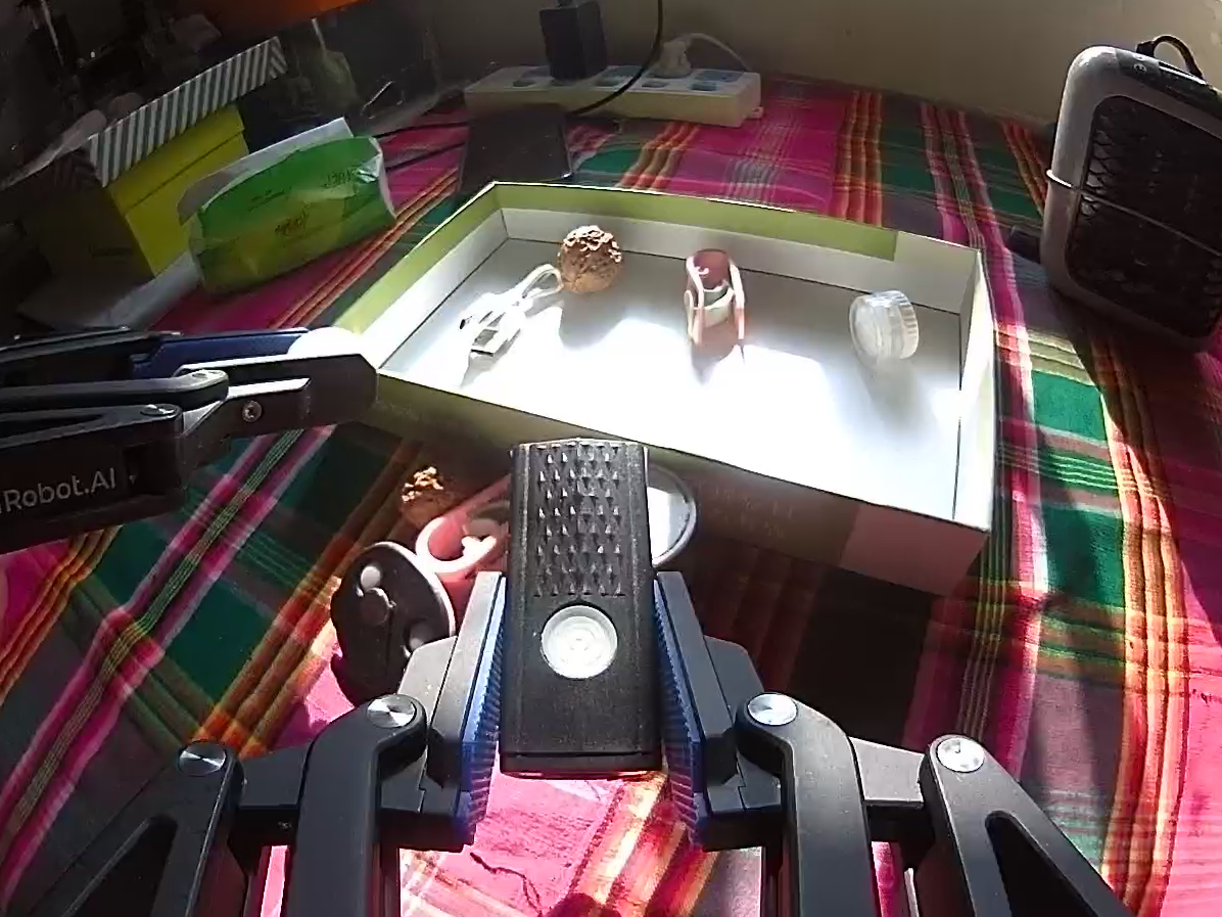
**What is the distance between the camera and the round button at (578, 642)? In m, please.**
0.103 m

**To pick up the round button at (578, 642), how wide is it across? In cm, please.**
1.3 cm

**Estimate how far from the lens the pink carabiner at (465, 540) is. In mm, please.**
187 mm

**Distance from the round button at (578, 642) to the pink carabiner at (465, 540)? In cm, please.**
9.0 cm

